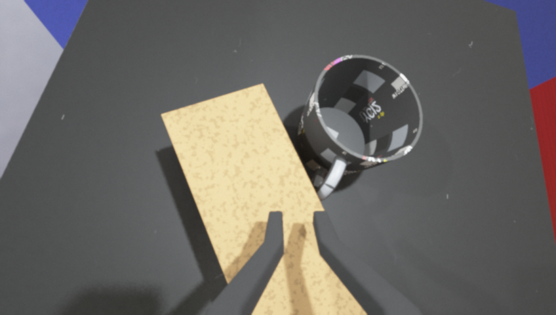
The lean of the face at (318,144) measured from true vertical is 4°.
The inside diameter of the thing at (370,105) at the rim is 8.0 cm.
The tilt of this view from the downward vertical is 21°.
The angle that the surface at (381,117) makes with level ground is 84°.
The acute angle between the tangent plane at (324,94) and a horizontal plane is 84°.
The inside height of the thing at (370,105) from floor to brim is 7.1 cm.
